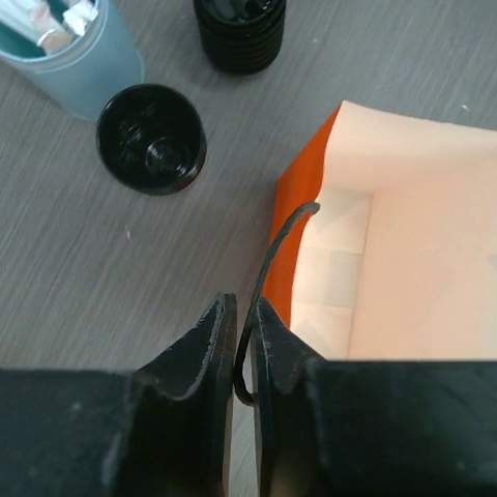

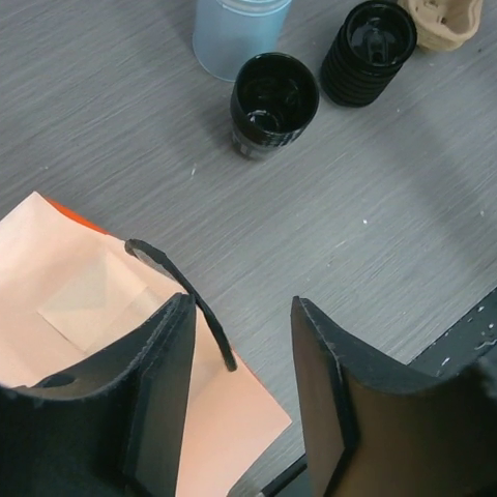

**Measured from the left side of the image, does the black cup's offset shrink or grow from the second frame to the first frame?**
shrink

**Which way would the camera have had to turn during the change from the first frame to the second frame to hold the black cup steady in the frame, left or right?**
right

